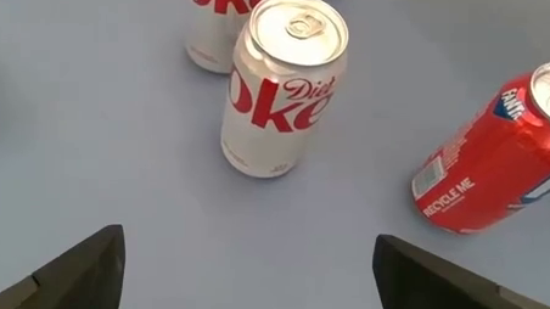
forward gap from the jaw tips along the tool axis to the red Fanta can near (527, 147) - 10.5 centimetres
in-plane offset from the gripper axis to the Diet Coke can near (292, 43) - right: 2.7 centimetres and up: 5.4 centimetres
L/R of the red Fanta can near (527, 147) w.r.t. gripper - right
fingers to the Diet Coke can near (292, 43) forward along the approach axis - 12.6 centimetres
